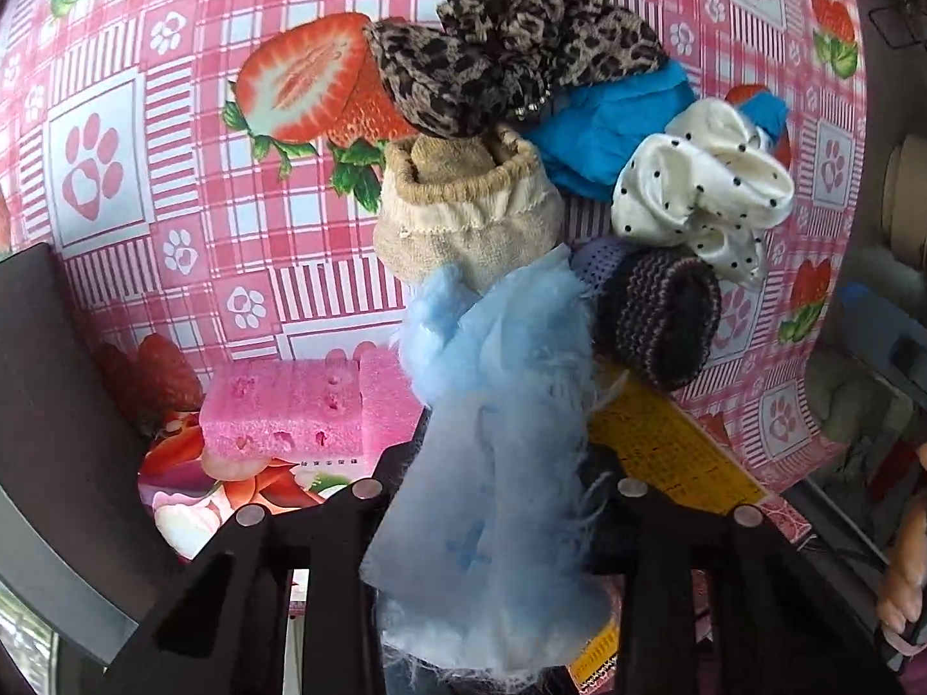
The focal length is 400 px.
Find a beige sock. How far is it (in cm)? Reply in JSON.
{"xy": [468, 216], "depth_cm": 12.0}
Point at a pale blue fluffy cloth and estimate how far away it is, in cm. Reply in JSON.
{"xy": [487, 454], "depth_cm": 7.9}
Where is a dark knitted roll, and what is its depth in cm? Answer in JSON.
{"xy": [662, 318], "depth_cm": 13.9}
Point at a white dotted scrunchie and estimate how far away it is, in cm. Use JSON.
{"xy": [699, 196], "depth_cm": 10.7}
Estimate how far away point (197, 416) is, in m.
0.150
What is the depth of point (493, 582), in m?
0.060
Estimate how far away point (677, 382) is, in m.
0.152
